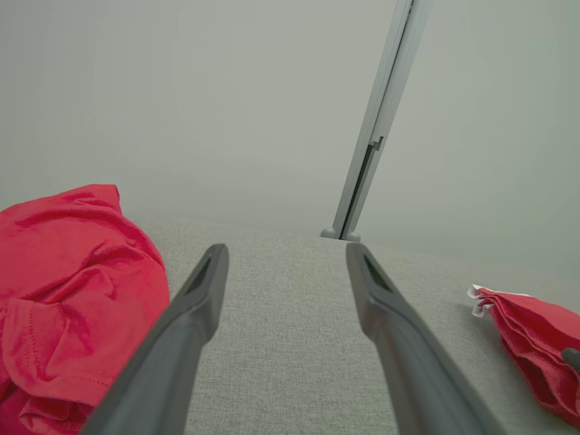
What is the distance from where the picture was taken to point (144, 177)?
2.387 feet

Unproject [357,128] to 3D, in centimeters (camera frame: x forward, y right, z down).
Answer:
(70.3, 16.1, -20.7)

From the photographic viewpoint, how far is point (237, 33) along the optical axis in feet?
2.00

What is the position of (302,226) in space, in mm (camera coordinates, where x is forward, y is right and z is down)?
(801, 37, 26)

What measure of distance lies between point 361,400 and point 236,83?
631 millimetres

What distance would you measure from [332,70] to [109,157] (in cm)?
54.5

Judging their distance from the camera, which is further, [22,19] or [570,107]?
[570,107]

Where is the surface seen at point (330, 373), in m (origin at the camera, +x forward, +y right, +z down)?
(0.231, 0.033, 0.125)

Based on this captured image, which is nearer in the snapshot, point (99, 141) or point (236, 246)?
point (236, 246)

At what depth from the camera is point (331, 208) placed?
78.7 centimetres

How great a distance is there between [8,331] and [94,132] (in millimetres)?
627

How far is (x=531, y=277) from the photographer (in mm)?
489

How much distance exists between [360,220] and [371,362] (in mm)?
580

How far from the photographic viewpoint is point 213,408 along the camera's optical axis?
7.57 inches

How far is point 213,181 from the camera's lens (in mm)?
739

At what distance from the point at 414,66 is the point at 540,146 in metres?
0.40

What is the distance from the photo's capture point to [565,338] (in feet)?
0.82

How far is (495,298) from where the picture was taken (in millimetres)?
295

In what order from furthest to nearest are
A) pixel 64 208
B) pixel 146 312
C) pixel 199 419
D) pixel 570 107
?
pixel 570 107 > pixel 64 208 > pixel 146 312 > pixel 199 419

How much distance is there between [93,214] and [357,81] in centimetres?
58.2

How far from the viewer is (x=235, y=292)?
0.981 feet

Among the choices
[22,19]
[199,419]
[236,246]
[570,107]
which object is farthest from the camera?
[570,107]

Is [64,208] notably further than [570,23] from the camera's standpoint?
No
